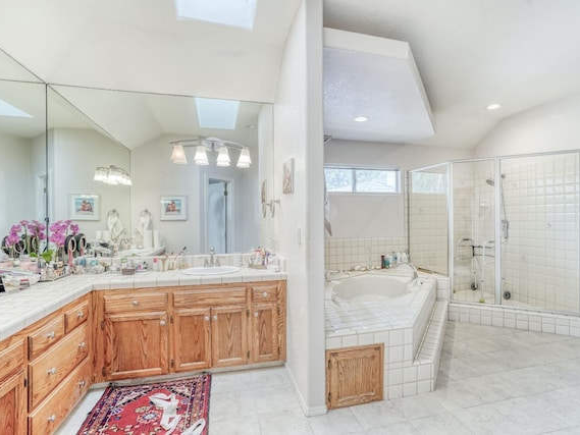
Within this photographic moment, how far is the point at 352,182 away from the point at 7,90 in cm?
357

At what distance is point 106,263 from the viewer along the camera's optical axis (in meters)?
2.73

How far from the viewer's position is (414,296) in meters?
2.92

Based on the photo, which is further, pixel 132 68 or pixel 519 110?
pixel 519 110

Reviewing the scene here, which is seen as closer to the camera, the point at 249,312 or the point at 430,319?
the point at 249,312

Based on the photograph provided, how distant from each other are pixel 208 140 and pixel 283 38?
120 cm

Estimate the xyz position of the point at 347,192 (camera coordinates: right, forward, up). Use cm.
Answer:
(81, 410, 36)

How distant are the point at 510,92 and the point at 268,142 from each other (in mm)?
2910

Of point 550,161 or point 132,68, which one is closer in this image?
point 132,68

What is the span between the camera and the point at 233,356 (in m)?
2.47

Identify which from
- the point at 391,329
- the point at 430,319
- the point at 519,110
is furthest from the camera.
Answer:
the point at 519,110

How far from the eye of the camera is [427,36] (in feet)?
7.83

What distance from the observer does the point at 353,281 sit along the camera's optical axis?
142 inches

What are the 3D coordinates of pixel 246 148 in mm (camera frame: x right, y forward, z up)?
(-458, 3094, 731)

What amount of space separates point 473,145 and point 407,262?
228 cm

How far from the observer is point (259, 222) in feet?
10.1

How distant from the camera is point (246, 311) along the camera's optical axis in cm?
248

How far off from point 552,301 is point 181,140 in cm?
462

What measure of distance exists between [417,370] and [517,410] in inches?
25.7

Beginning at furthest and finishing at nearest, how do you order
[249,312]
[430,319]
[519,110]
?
[519,110] > [430,319] > [249,312]

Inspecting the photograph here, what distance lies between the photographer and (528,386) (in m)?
2.18

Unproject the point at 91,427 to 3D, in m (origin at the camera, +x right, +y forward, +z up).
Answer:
(-1.25, 1.88, -1.32)

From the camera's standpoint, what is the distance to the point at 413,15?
2152mm
